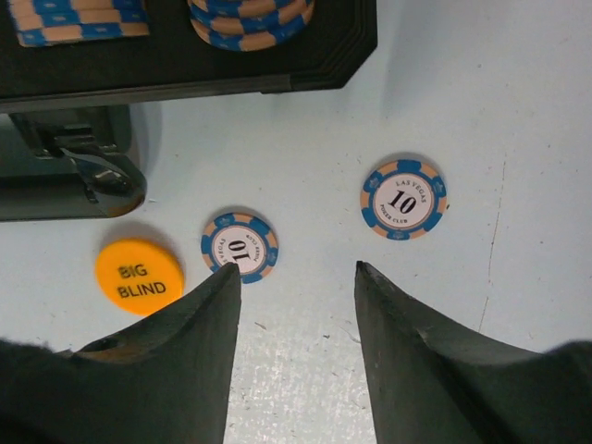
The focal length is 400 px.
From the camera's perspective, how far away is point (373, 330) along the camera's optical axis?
0.113 m

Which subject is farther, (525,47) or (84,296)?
(84,296)

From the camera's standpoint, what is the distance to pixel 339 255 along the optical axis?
0.203 metres

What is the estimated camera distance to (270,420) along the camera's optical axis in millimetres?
253

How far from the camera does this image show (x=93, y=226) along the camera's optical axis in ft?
0.683

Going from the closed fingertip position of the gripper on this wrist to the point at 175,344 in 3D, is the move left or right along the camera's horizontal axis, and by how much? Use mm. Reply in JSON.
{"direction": "left", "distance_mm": 22}

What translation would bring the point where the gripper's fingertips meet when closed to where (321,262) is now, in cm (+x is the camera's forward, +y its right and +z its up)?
(5.6, 1.3, -0.3)

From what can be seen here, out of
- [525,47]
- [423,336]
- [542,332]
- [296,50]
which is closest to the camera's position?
[423,336]

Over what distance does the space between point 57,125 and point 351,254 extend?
0.138 m

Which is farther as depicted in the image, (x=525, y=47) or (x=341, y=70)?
(x=525, y=47)

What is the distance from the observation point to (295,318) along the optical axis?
0.724 feet

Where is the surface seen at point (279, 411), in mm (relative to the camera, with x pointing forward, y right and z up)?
(249, -10, -119)

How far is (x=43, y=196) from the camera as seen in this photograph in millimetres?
179

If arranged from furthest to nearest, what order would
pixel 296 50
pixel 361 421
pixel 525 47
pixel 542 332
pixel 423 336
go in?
pixel 361 421
pixel 542 332
pixel 525 47
pixel 296 50
pixel 423 336

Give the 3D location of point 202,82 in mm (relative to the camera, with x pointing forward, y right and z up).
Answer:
(125, -30, 44)

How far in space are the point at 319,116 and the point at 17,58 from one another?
11.2cm

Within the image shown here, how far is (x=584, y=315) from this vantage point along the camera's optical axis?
0.673ft

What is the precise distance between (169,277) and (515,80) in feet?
0.619

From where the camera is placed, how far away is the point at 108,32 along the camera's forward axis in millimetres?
110

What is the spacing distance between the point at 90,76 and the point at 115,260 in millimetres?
114

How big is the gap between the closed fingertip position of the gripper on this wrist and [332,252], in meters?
0.056

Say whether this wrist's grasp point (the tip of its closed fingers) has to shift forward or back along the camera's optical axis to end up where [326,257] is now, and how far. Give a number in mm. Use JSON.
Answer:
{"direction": "forward", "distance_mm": 55}

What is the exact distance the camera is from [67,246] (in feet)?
0.704

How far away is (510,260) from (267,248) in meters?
0.121

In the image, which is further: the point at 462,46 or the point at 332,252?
the point at 332,252

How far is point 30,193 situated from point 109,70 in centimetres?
8.9

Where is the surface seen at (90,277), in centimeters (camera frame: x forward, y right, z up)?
(22.1, -11.5, -3.1)
